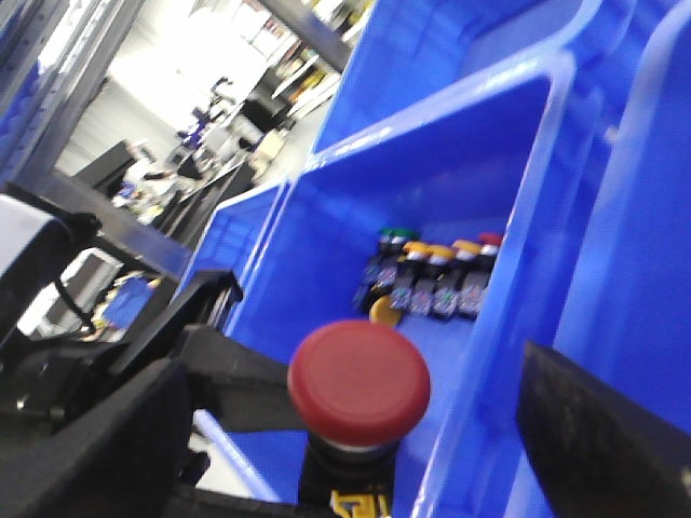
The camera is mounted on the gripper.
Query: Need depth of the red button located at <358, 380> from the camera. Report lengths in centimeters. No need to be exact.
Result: It's roughly 14 cm from the lens.
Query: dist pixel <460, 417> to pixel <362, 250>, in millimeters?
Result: Roughly 462 mm.
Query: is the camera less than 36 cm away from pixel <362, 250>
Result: no
